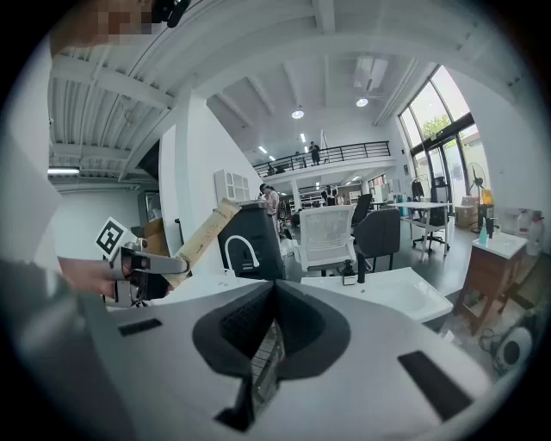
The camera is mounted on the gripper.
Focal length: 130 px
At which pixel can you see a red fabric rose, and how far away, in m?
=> I don't see a red fabric rose.
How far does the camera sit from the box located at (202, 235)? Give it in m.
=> Estimated at 0.23 m.
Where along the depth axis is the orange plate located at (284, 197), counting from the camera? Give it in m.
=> I can't answer that: there isn't an orange plate in the photo.
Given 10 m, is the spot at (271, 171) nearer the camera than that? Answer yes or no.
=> yes
